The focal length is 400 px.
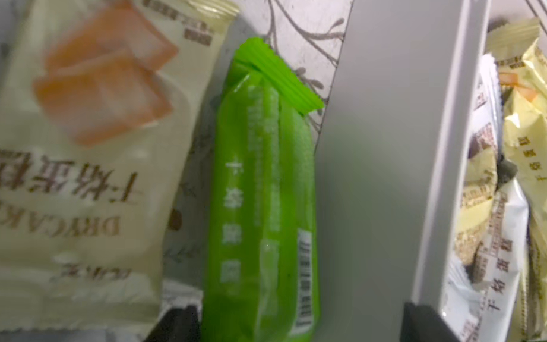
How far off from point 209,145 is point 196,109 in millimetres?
25

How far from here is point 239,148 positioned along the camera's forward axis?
109 mm

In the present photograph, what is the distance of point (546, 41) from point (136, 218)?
0.197m

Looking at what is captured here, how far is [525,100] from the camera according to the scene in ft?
0.603

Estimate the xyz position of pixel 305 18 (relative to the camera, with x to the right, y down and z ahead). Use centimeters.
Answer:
(1.2, -5.5, 14.7)

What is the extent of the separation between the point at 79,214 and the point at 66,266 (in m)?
0.010

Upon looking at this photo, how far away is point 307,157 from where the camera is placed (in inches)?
5.08

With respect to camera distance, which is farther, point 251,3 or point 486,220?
point 486,220

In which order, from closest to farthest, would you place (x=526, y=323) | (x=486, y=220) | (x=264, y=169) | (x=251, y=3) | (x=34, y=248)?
(x=34, y=248) < (x=264, y=169) < (x=251, y=3) < (x=486, y=220) < (x=526, y=323)

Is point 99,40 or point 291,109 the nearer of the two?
point 99,40

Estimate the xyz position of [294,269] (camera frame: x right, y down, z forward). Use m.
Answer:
(0.006, 0.024, 0.113)

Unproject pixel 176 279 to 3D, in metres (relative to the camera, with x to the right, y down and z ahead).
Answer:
(-0.028, 0.028, 0.124)

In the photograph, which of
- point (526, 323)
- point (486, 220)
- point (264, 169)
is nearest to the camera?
point (264, 169)

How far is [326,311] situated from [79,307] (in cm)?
7.4

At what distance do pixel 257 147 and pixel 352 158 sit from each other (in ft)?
0.153

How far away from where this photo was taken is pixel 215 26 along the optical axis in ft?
0.337

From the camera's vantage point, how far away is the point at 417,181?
0.401 feet

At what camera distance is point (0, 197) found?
8.0 cm

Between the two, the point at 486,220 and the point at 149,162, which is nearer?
the point at 149,162

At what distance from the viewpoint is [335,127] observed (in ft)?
0.505

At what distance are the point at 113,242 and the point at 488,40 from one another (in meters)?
0.175

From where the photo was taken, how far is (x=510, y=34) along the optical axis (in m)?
0.169

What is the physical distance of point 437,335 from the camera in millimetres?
86
